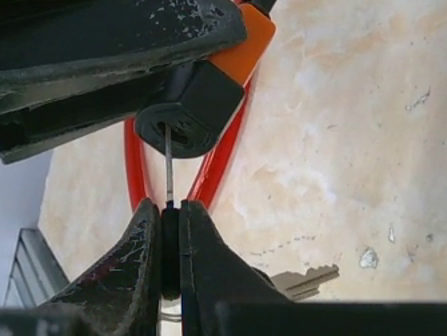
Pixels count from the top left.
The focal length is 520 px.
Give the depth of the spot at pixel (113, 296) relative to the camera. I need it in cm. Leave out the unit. 8.1
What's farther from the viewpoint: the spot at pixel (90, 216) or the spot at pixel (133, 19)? spot at pixel (90, 216)
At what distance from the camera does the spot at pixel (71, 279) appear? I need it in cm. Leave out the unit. 52.0
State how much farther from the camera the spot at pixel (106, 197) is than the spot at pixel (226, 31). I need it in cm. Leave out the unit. 32.4
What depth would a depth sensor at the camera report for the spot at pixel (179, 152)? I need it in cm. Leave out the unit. 16.3
